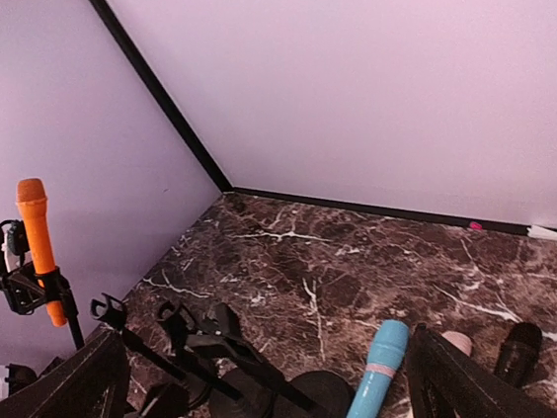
Which way, left or right, should the view swing so the shot moves off the orange mic and onto the microphone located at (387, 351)?
[A] right
[B] left
A
Which piece, left or right, would the microphone land in if the picture were sliced top to bottom at a point between the orange mic and the microphone?
[A] left
[B] right
B
